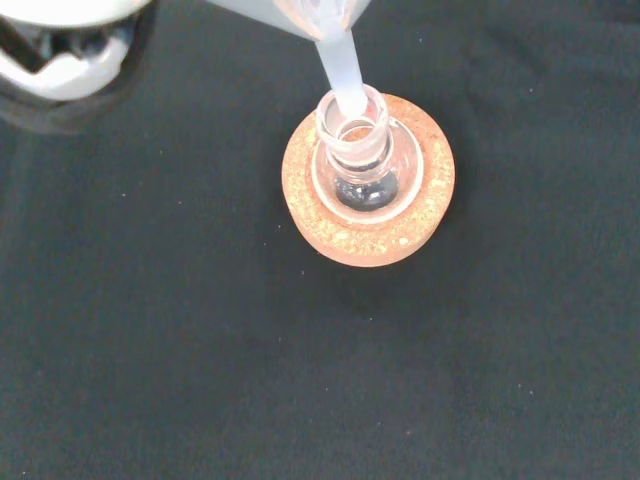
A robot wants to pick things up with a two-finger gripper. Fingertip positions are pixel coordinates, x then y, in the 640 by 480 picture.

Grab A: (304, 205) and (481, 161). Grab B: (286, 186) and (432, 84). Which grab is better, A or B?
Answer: B

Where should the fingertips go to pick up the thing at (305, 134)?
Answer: [[262, 156], [448, 108]]

